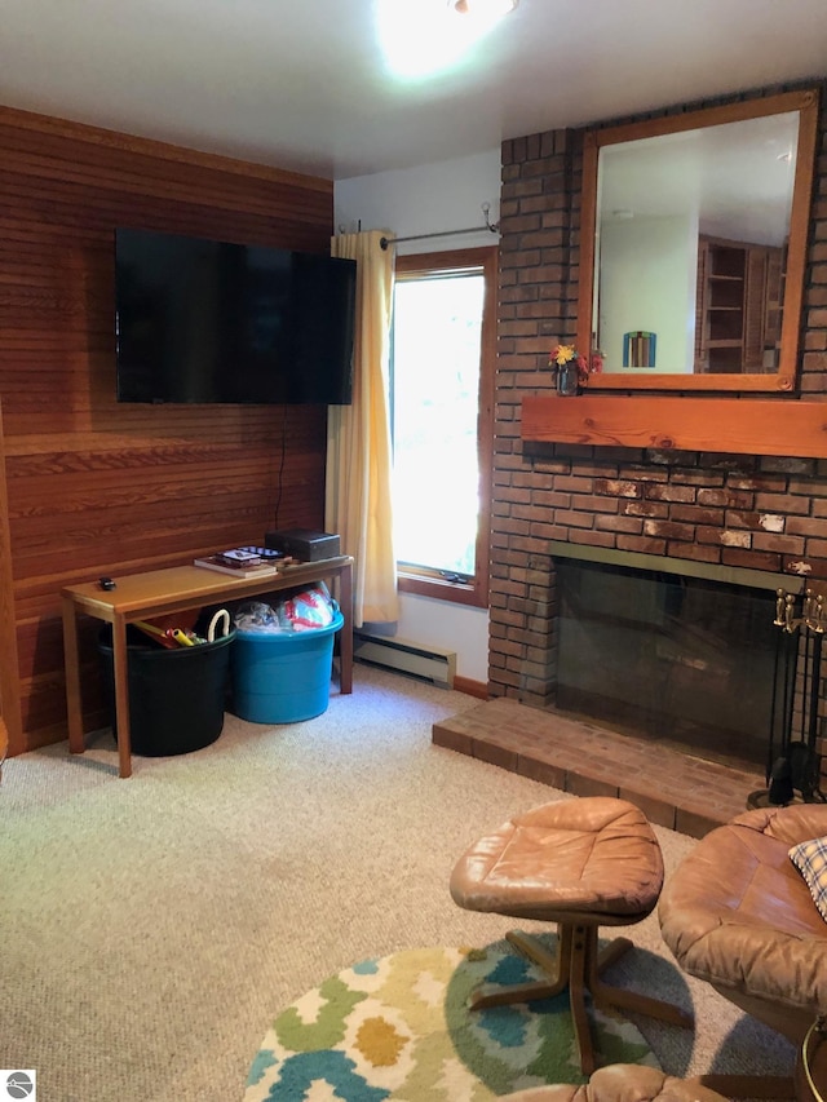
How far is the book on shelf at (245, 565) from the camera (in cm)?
355.3
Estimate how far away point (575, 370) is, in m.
3.31
